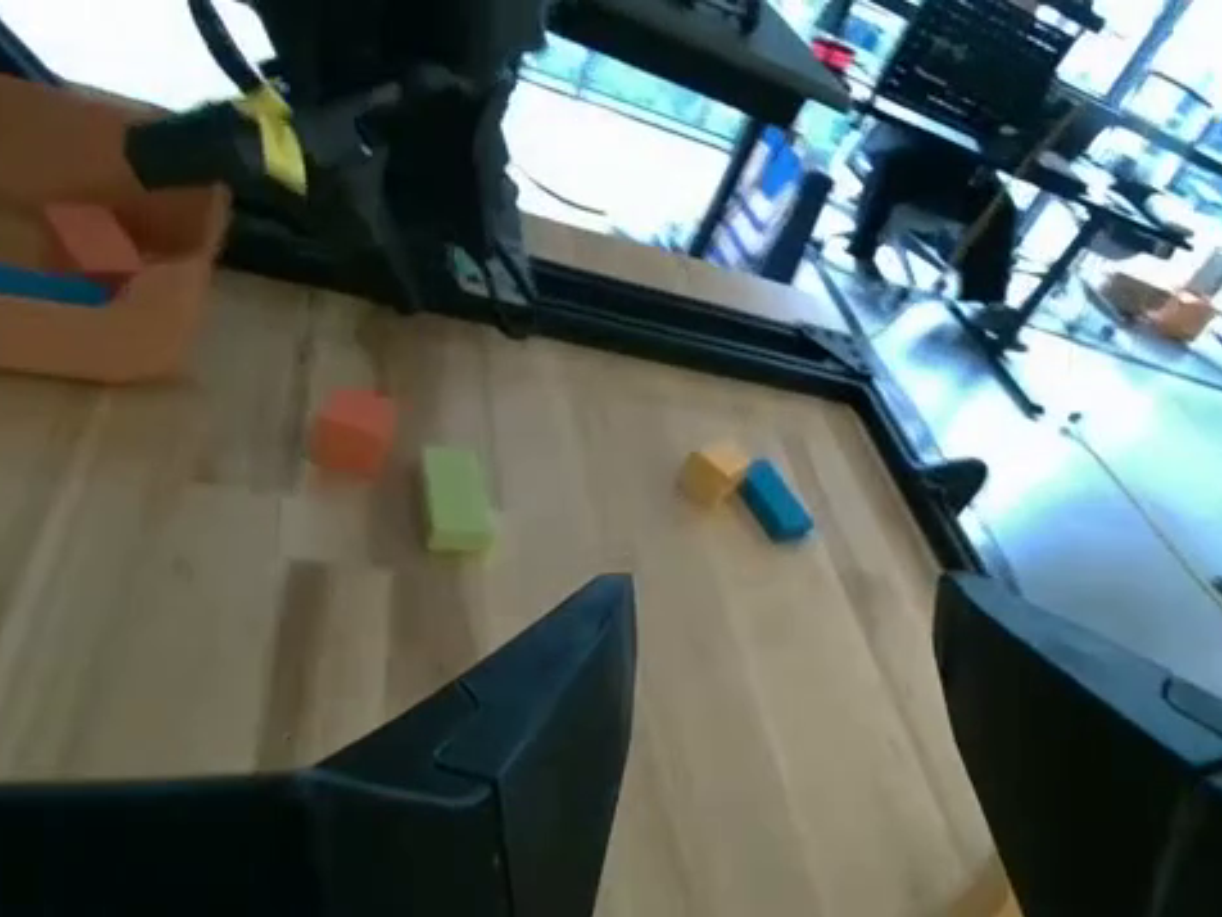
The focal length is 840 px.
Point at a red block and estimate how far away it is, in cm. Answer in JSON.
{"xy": [98, 253], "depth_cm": 41.0}
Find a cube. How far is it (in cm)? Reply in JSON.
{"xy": [355, 422], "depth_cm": 40.6}
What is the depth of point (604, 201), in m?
2.784
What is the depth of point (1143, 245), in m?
3.048
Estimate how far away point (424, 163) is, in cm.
37.2
